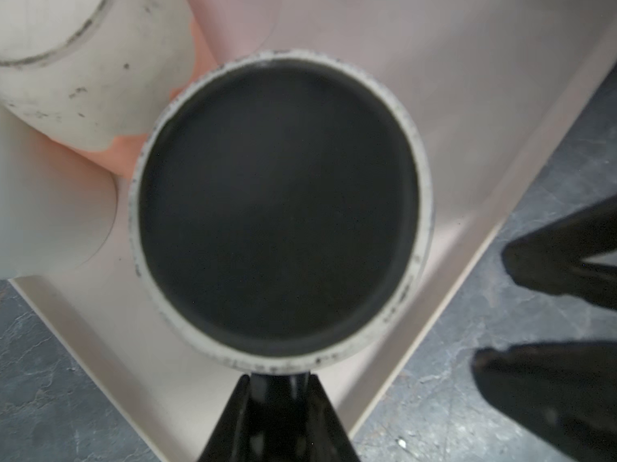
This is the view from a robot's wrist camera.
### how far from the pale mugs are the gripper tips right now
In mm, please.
123 millimeters

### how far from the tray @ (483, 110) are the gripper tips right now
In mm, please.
181 millimeters

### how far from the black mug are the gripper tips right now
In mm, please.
61 millimeters

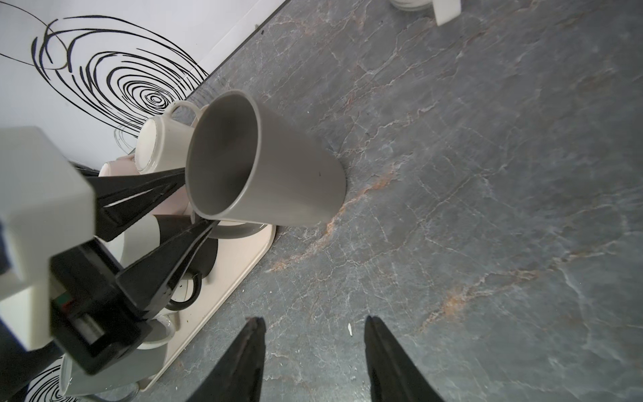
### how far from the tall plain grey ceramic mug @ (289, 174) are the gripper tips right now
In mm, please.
86 millimeters

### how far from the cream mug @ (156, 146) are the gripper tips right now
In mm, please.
295 millimeters

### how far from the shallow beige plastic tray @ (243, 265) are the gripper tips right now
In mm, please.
204 millimeters

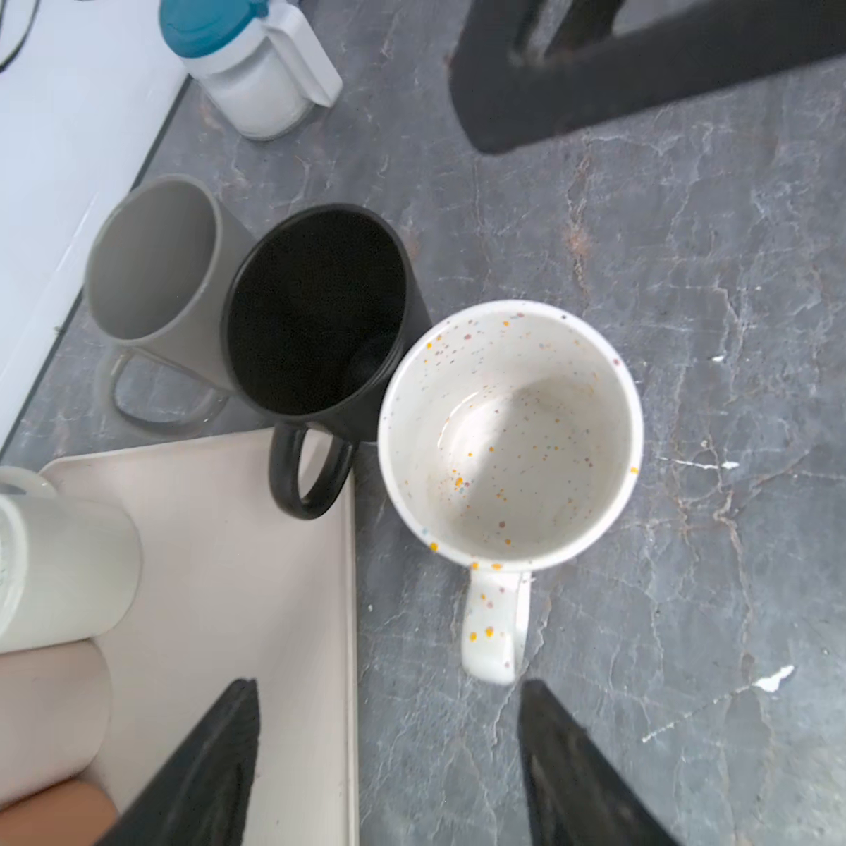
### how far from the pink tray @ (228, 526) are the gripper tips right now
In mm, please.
233 millimeters

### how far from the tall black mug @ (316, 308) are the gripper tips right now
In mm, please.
194 millimeters

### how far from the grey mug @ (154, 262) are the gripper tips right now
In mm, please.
234 millimeters

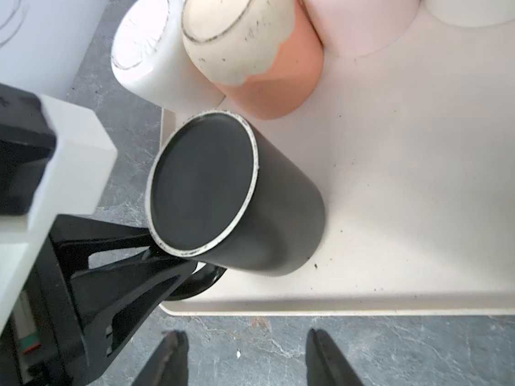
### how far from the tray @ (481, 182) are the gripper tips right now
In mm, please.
173 millimeters

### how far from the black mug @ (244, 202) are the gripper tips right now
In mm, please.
64 millimeters

